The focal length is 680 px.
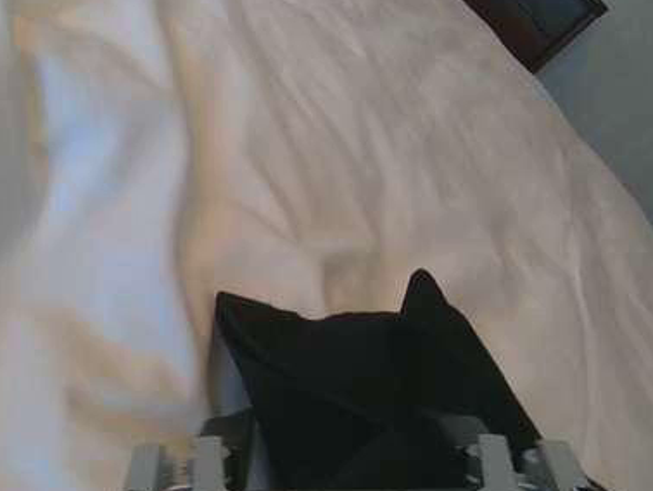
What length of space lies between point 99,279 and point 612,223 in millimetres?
895

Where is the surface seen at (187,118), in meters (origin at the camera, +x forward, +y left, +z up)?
(0.296, 0.060, 0.055)

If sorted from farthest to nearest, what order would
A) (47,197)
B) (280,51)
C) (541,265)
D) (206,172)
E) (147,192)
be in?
(541,265) → (280,51) → (206,172) → (147,192) → (47,197)

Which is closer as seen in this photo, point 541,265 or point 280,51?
point 280,51

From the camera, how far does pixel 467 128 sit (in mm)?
709

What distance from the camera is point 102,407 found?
186 mm

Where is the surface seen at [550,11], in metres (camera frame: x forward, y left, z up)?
(2.771, -0.885, 0.926)

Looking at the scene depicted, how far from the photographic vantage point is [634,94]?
3.256 metres

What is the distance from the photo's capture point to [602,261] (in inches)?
30.58

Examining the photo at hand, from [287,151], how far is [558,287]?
0.954ft

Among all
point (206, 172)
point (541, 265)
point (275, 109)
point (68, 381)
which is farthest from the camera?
point (541, 265)

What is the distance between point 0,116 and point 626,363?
0.519m

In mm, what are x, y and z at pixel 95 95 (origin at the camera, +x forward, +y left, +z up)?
(253, 86, 55)

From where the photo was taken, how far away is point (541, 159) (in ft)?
2.757

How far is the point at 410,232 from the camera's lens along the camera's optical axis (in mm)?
415

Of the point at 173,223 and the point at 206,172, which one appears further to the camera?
the point at 206,172

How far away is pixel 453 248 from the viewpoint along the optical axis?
44.1cm

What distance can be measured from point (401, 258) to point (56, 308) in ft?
0.720

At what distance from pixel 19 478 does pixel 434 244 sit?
0.303m

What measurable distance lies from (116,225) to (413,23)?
2.497 feet

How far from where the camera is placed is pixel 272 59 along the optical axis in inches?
16.84

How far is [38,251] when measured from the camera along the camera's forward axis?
21.5cm

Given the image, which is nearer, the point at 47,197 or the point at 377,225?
the point at 47,197
